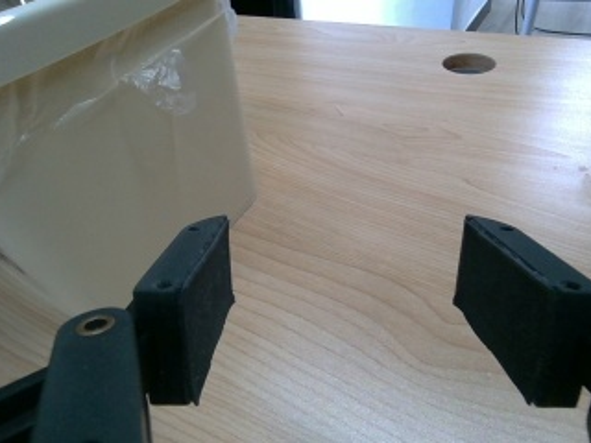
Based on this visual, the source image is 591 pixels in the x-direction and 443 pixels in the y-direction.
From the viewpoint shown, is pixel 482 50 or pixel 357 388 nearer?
pixel 357 388

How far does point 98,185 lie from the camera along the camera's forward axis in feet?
0.564

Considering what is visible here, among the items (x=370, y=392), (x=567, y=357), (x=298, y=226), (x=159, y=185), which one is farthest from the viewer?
(x=298, y=226)

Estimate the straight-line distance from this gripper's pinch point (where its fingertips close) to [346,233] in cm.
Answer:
13.1

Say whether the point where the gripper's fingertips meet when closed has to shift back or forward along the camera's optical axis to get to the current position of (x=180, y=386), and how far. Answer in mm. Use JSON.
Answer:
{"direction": "back", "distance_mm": 39}

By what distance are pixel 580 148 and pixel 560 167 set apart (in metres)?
0.029

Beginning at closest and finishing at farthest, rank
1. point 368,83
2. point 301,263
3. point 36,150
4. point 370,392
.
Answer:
1. point 36,150
2. point 370,392
3. point 301,263
4. point 368,83

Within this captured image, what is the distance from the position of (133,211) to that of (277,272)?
0.269ft

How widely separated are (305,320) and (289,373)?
0.029 meters

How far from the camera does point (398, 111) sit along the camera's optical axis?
0.336m

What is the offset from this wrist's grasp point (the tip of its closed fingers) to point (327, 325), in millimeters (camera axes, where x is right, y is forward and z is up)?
(3, 85, -45)

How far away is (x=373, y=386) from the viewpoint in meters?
0.172

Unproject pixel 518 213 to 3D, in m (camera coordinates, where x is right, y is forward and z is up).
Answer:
(0.133, 0.233, 0.005)

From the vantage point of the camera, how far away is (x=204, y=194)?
22.9 centimetres

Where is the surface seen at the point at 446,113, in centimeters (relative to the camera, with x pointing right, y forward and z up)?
(12.4, 32.4, 8.9)

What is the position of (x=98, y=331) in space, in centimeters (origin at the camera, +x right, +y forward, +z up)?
(-3.2, 6.7, -1.8)

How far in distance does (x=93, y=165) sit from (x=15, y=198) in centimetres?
3.0

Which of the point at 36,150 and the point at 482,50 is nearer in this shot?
the point at 36,150

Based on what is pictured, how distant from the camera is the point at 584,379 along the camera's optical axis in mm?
69

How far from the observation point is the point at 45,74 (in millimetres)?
138

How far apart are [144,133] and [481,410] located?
0.184 metres

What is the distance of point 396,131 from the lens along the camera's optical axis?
315mm

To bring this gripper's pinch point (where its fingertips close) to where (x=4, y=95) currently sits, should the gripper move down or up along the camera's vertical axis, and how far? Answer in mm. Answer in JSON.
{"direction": "up", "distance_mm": 47}

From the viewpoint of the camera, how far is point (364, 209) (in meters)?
0.255

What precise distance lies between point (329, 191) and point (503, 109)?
16.6 centimetres

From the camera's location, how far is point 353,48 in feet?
1.471

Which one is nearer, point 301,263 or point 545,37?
point 301,263
